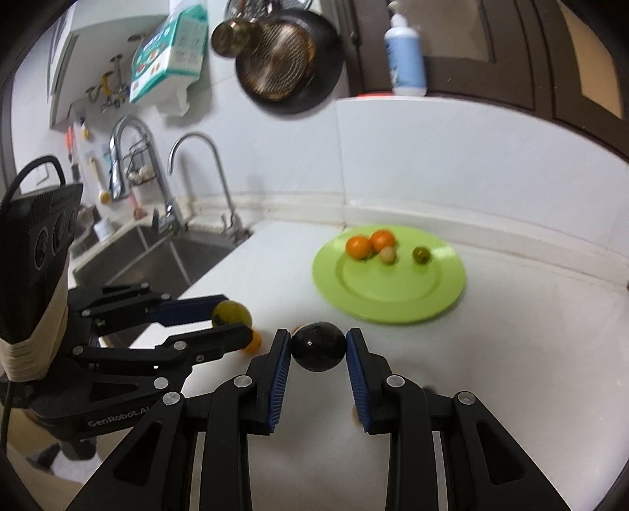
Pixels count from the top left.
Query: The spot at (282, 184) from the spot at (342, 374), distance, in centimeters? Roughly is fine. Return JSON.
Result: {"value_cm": 42}
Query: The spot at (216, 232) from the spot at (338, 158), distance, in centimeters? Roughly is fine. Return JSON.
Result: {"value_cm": 36}
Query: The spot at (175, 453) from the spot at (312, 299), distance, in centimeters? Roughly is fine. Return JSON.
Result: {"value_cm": 28}
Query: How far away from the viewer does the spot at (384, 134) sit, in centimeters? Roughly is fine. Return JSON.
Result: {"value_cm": 35}
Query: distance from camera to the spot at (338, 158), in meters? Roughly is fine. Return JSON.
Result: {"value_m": 0.41}
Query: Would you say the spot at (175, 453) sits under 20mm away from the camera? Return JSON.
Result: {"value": false}
